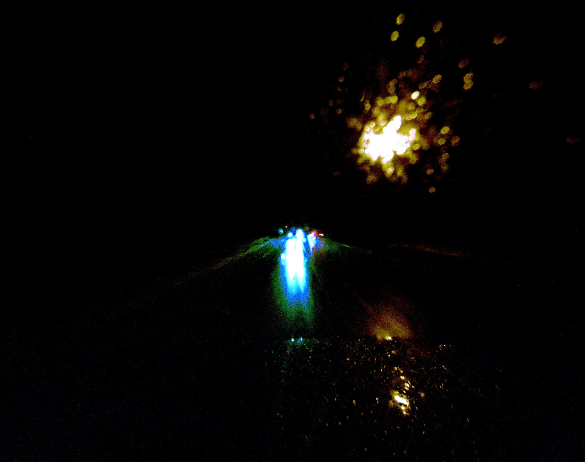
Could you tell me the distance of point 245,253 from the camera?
14.5m

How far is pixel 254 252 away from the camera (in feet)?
51.5

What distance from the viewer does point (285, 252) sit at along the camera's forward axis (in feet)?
53.8

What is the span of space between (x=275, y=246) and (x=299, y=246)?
2.44 metres

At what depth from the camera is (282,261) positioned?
11.4 meters

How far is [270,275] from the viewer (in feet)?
26.5

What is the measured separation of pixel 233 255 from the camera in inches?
505

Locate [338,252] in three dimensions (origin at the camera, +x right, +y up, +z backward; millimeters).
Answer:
(3186, -1349, -14528)

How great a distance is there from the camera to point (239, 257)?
12475 mm

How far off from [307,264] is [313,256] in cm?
307

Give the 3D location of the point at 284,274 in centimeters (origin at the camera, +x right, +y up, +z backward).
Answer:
(-36, -161, -806)

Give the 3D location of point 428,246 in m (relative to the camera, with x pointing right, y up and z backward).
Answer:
(9.38, -0.95, -14.31)

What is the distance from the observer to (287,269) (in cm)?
912

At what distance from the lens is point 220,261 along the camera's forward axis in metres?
10.7
